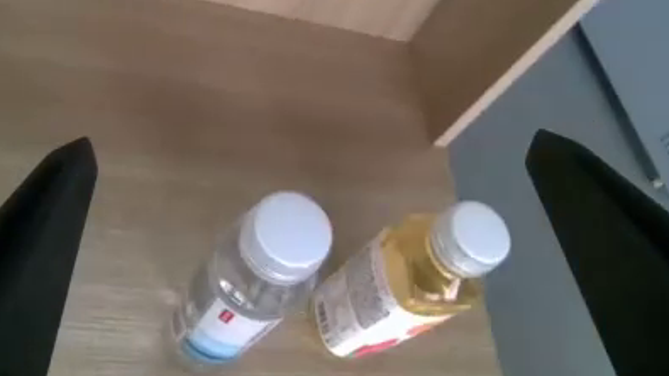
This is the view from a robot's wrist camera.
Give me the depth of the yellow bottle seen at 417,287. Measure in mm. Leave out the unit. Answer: 336
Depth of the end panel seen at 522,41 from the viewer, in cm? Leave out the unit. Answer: 50.1
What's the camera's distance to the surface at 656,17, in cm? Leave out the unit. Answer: 199.9
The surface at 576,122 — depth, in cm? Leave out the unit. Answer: 207.5
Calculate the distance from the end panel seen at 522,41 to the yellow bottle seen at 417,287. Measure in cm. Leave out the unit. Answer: 27.3
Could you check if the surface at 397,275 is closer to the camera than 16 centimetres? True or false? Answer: false
